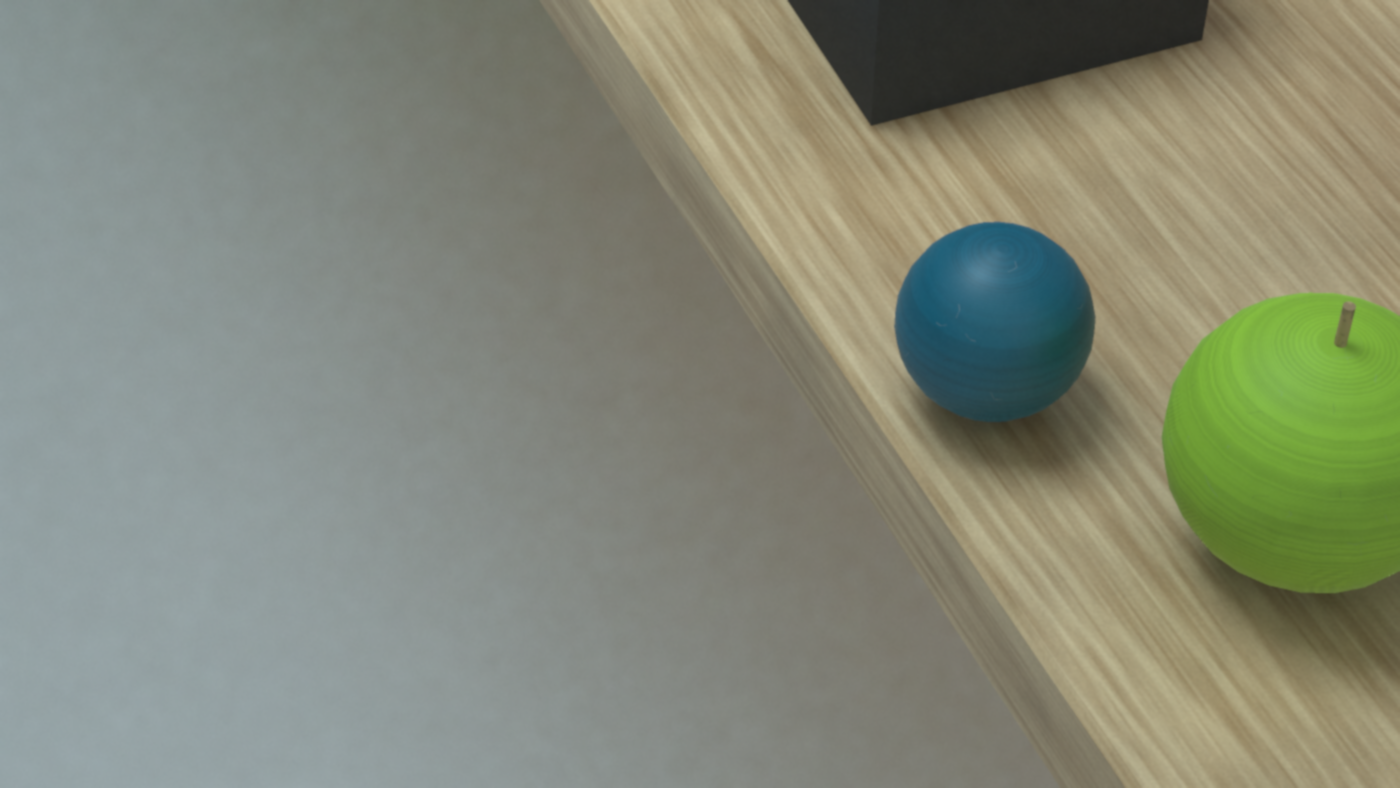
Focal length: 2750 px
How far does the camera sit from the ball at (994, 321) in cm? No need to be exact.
57
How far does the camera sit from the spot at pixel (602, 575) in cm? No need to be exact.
137
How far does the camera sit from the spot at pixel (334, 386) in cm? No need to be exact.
146
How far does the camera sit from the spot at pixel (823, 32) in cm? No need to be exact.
68
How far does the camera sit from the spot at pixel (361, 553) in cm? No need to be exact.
138
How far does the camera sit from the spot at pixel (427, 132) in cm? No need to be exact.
160
